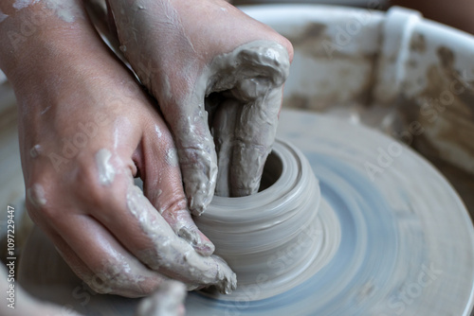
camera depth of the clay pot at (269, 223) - 0.39 m
